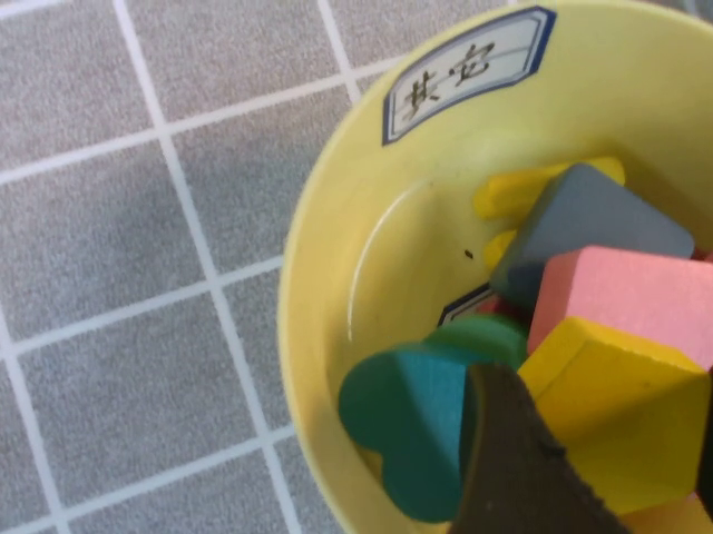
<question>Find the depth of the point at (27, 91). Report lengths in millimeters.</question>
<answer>It's roughly 187 millimeters from the lens.</answer>
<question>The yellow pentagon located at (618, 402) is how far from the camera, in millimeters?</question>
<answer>Approximately 111 millimeters.</answer>
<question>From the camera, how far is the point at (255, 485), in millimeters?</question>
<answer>The camera is 182 millimeters from the point at (255, 485).</answer>
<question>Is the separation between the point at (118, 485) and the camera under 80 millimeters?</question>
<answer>Nope.</answer>
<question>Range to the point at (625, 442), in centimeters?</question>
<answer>Somewhere near 11.4 centimeters.</answer>
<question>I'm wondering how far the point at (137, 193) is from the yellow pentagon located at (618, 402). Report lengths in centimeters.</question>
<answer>Close to 13.4 centimeters.</answer>
